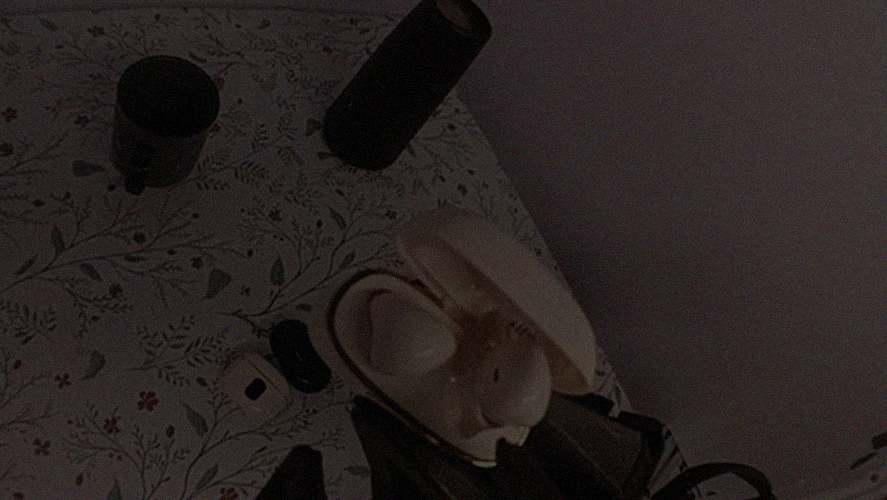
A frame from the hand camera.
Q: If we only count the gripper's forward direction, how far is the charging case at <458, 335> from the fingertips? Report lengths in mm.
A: 19
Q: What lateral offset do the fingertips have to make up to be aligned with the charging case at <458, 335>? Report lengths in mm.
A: right by 10
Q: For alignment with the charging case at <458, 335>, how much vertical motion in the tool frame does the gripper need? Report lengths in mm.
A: up by 19
